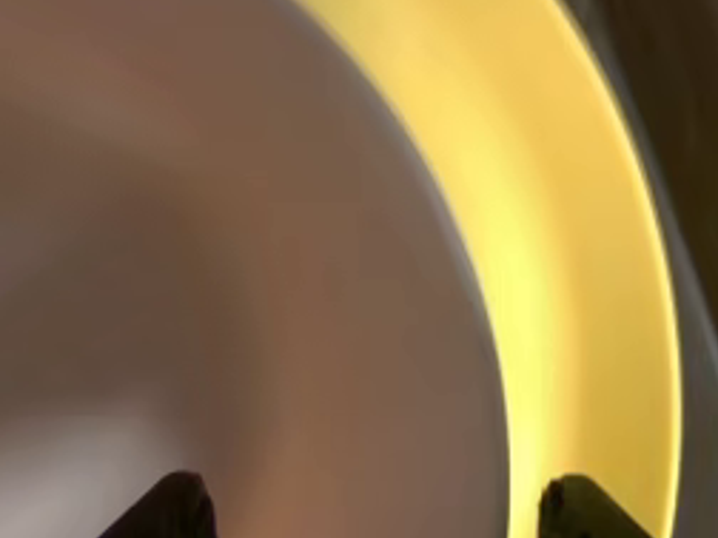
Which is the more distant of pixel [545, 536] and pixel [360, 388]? Pixel [360, 388]
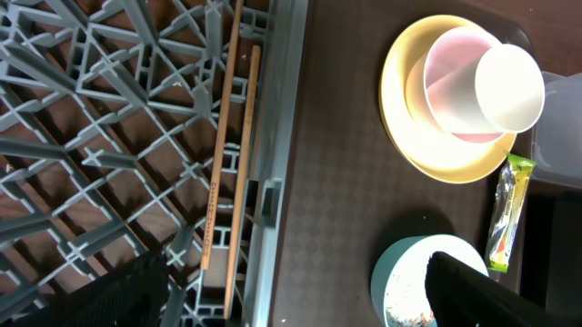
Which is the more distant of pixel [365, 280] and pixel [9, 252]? Pixel [365, 280]
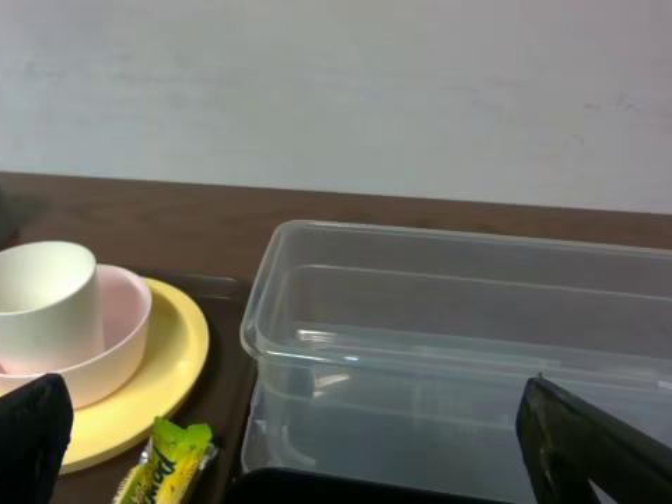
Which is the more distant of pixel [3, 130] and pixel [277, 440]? Pixel [3, 130]
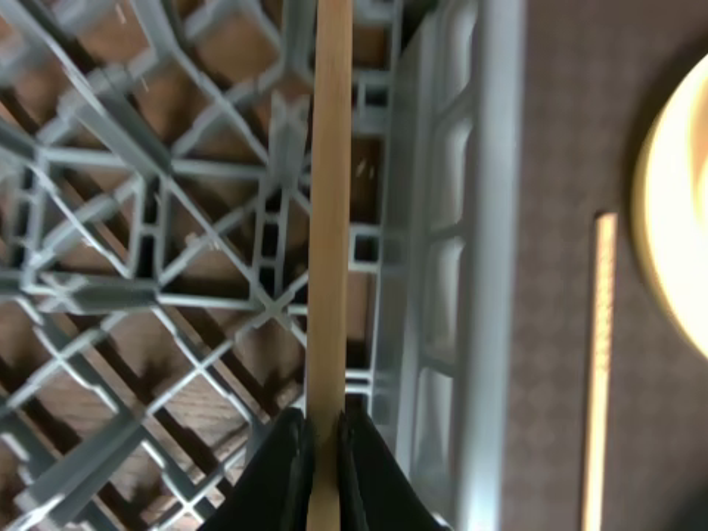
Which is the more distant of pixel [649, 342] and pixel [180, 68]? Pixel [649, 342]
